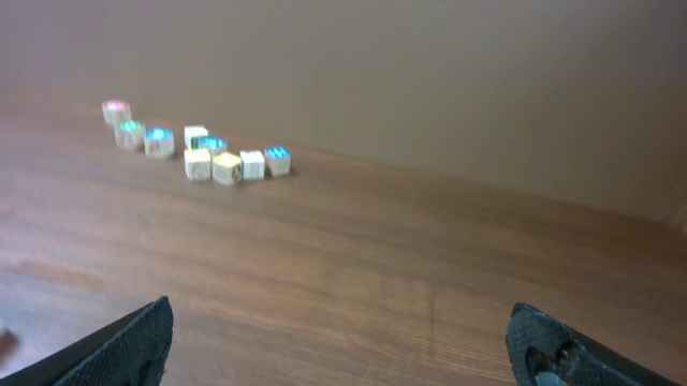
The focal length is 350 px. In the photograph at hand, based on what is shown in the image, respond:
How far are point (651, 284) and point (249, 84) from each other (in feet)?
2.103

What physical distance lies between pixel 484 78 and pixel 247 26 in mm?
381

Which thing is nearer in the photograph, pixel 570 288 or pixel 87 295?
pixel 87 295

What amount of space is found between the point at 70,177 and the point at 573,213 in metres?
0.744

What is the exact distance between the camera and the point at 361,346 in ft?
0.941

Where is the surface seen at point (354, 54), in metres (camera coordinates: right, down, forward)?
(0.023, -0.217, 0.546)

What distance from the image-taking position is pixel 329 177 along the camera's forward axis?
1.780 feet

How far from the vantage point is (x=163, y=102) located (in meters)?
0.625

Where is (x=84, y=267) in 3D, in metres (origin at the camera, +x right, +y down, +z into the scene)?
(-0.230, 0.068, 0.310)

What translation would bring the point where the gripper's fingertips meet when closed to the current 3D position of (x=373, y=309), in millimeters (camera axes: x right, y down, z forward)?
(31, 75, 229)

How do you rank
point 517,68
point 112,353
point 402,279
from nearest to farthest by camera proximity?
point 112,353 < point 402,279 < point 517,68

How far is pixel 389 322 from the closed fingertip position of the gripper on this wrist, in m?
0.239

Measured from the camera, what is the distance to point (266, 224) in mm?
411

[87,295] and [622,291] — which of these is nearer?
[87,295]

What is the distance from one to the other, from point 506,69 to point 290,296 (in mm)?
463

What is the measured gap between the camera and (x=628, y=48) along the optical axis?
498 mm

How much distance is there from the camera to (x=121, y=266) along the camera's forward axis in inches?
12.53

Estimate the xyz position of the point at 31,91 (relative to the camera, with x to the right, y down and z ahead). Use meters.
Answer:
(-0.580, -0.189, 0.649)

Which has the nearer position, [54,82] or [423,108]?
[423,108]

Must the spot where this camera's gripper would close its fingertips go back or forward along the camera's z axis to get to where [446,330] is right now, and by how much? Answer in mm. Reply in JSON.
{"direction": "forward", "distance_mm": 221}

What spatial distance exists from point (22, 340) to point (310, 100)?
46.6cm

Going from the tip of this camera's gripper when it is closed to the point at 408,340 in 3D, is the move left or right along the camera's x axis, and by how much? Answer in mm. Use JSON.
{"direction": "right", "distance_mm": 59}

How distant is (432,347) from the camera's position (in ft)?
0.973

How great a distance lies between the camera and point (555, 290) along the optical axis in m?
0.394

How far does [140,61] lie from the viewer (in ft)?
1.951

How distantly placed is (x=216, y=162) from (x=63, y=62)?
406mm

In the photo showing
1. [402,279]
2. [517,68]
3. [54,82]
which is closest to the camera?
[402,279]
